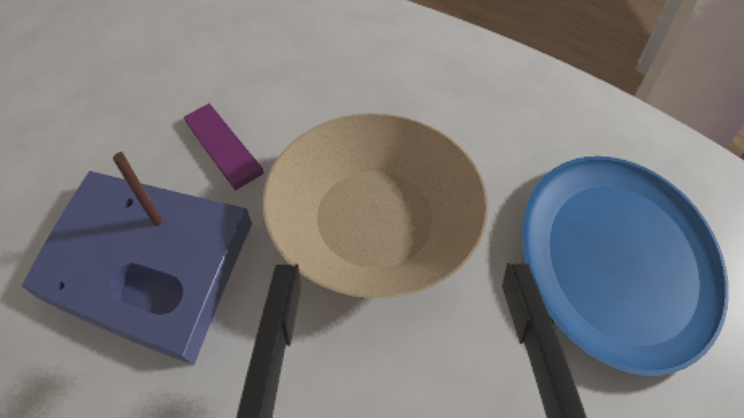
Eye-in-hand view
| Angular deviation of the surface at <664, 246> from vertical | 90° |
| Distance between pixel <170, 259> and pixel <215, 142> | 3.6 inches |
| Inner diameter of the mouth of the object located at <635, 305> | 5.7 inches |
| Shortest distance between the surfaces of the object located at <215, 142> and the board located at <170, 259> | 0.8 inches |
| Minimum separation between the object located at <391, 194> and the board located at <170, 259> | 0.7 inches |
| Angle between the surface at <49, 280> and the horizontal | 1° |
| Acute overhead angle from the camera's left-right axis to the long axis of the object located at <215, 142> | 51° |
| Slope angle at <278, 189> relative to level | 45° |
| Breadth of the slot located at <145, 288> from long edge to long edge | 0.9 inches |
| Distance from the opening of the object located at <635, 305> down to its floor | 0.3 inches |
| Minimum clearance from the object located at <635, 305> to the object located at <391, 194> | 1.2 inches |
